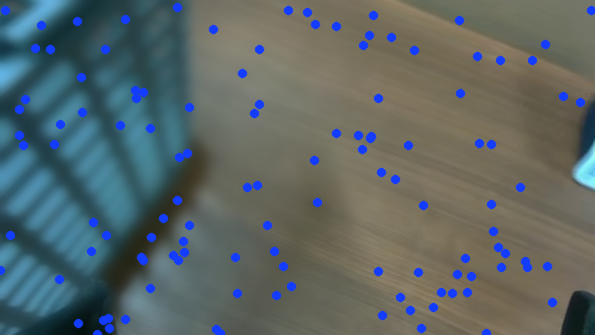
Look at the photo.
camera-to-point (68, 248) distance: 0.299 m.
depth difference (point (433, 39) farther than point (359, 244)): 0.143 m.
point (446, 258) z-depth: 0.429 m.
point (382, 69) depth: 0.542 m.
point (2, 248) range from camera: 0.235 m.
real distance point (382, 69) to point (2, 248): 0.427 m.
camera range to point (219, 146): 0.473 m.
